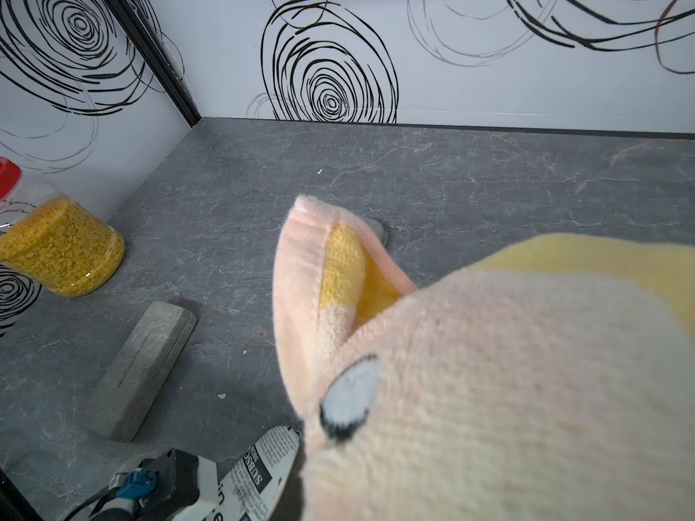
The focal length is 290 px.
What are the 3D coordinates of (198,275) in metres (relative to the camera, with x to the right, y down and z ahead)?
(-0.248, 0.022, 0.483)

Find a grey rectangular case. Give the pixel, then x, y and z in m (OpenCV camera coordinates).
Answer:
(143, 369), at (-0.263, 0.131, 0.372)

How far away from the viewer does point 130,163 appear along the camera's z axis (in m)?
0.70

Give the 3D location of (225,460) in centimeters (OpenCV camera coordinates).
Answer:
(-13.8, 21.1, 32.7)

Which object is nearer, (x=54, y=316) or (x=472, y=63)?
(x=472, y=63)

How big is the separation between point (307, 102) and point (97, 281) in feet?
1.73

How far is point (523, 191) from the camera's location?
425mm

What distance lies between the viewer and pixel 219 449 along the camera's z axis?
0.33 meters

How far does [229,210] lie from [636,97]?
2.194 ft

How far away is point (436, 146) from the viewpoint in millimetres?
515

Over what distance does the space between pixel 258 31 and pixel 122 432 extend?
0.67 metres

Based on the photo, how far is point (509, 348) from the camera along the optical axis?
52 millimetres

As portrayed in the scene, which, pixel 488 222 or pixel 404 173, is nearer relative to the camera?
pixel 488 222

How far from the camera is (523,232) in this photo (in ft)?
1.28

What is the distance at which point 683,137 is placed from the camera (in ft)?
1.36

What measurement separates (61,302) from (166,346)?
0.31 metres

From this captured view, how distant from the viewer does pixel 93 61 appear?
23.83 inches

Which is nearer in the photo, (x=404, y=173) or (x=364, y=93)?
(x=404, y=173)
